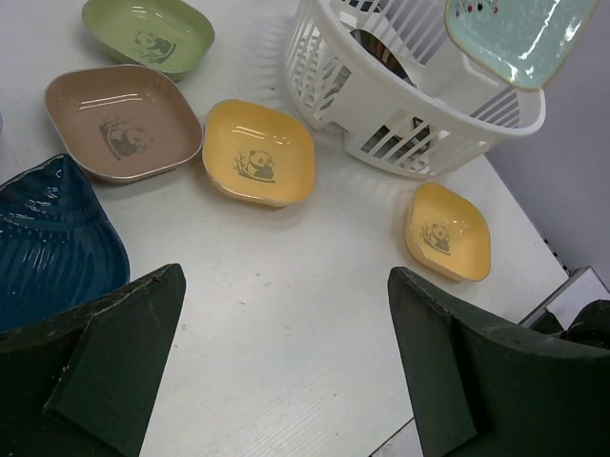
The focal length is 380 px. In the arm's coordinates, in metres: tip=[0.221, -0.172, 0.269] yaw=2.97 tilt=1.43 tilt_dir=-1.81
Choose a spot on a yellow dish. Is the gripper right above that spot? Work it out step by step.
Yellow dish: pixel (258, 151)
Going straight down, the gripper lands at: (178, 374)
Offset right in the image ≈ 0.057 m
Offset up in the image ≈ 0.283 m
Image right, in the arm's axes = (cos(yaw), sin(yaw)) = (cos(2.97), sin(2.97)) = (-0.985, 0.171)
Image up, in the arm's axes = (-sin(yaw), cos(yaw)) = (-0.171, -0.985)
Move = offset right × image right + offset up × image up = 0.057 × (-0.985, 0.171) + 0.283 × (-0.171, -0.985) = (-0.105, -0.269) m
New position = tip + move = (0.221, -0.172) + (-0.105, -0.269) = (0.116, -0.441) m
Length of the move = √((-0.105)² + (-0.269)²) = 0.289 m
Lined up (within 0.02 m)? 0.289 ≥ 0.02, so no
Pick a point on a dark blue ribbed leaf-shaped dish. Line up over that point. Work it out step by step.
Dark blue ribbed leaf-shaped dish: pixel (48, 238)
Going straight down, the gripper lands at: (178, 374)
Offset right in the image ≈ -0.137 m
Offset up in the image ≈ 0.105 m
Image right, in the arm's axes = (cos(yaw), sin(yaw)) = (cos(2.97), sin(2.97)) = (-0.985, 0.171)
Image up, in the arm's axes = (-sin(yaw), cos(yaw)) = (-0.171, -0.985)
Move = offset right × image right + offset up × image up = -0.137 × (-0.985, 0.171) + 0.105 × (-0.171, -0.985) = (0.117, -0.127) m
New position = tip + move = (0.221, -0.172) + (0.117, -0.127) = (0.338, -0.299) m
Length of the move = √(0.117² + (-0.127)²) = 0.173 m
Lined up before the move (within 0.02 m)? 0.173 ≥ 0.02, so no
